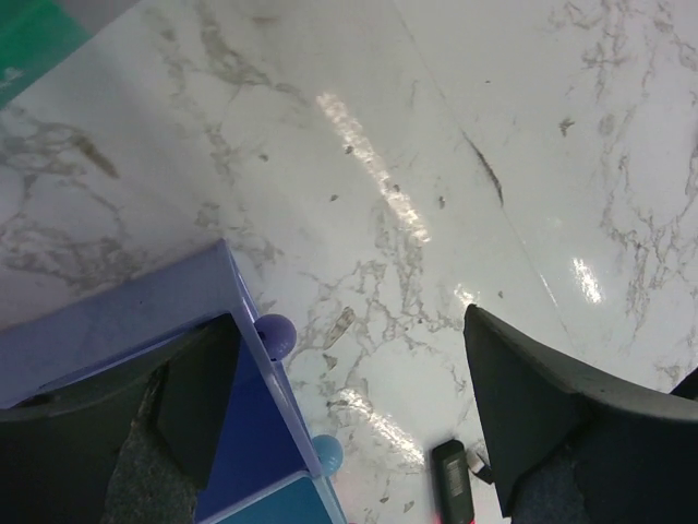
[INFO] pixel 240,130 depth from viewpoint: 17.7 cm
[INFO] 3D distance between pixel 64,66 and pixel 429,205: 16.4 cm
[INFO] range to pixel 429,205: 22.3 cm
[INFO] pixel 462,392 depth value: 28.5 cm
[INFO] depth order pixel 628,388 vs pixel 64,66 - farther: pixel 64,66
[INFO] camera depth of pixel 386,31: 18.4 cm
[INFO] dist pixel 536,447 to pixel 386,31: 17.0 cm
